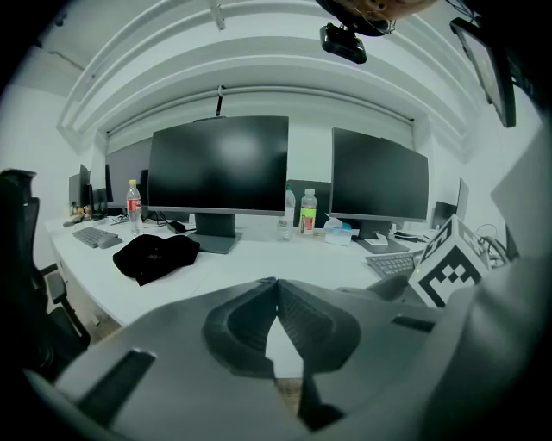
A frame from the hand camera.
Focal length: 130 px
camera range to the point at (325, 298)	70 millimetres
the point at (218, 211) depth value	393 millimetres
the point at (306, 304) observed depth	68 millimetres
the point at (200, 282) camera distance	232 millimetres
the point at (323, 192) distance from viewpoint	589 millimetres
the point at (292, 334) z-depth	79 millimetres
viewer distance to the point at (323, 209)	604 millimetres
